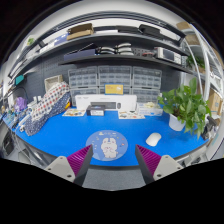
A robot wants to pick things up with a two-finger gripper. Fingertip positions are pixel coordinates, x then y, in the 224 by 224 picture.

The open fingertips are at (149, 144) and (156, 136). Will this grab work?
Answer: No

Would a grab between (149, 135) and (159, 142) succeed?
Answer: Yes

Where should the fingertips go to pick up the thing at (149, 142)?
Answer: [[147, 137], [159, 142]]

